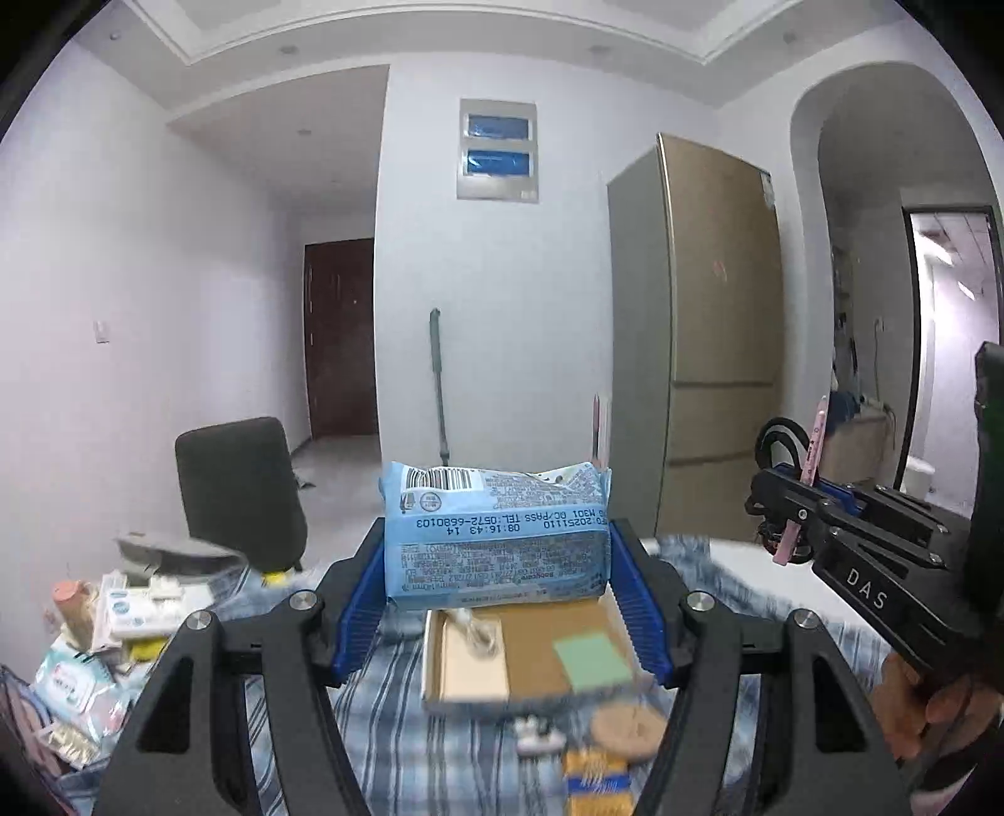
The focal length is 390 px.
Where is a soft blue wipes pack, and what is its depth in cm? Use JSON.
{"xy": [469, 536], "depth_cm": 10.1}
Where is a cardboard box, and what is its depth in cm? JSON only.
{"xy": [524, 678], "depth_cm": 36.7}
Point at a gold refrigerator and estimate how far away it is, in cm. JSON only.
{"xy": [695, 245], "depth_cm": 99.2}
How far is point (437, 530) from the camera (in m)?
0.100
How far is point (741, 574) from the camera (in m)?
0.526
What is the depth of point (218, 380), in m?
2.044
